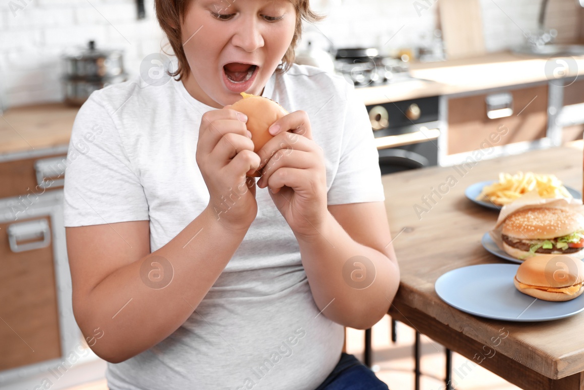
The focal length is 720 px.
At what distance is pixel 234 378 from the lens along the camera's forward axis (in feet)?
3.80

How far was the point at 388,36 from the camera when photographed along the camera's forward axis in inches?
144

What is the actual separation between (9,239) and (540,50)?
2.88 metres

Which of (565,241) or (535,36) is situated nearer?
(565,241)

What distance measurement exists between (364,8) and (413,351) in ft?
5.61

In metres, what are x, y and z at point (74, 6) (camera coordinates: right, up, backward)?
(-0.88, 0.76, -2.85)

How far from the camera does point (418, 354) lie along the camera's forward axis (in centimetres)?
199

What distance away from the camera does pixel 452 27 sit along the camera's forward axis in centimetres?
376

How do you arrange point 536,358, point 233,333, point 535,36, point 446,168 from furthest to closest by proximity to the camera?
point 535,36 > point 446,168 > point 233,333 > point 536,358

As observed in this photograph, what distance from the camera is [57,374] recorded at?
2.52 metres

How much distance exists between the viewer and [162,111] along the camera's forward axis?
1.22 meters

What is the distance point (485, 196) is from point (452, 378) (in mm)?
1214

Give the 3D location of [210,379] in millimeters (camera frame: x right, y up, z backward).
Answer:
(-131, -294, -1155)

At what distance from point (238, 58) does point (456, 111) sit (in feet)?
7.20

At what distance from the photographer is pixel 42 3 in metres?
2.78

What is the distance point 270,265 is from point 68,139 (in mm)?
1329

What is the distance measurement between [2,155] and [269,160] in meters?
1.50

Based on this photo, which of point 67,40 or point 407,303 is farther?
point 67,40

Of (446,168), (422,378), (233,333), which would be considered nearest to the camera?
(233,333)

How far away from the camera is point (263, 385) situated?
3.82 ft

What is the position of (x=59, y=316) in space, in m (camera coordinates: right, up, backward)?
(-0.80, -0.42, -2.45)

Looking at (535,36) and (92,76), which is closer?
(92,76)

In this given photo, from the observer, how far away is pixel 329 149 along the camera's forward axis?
125 centimetres
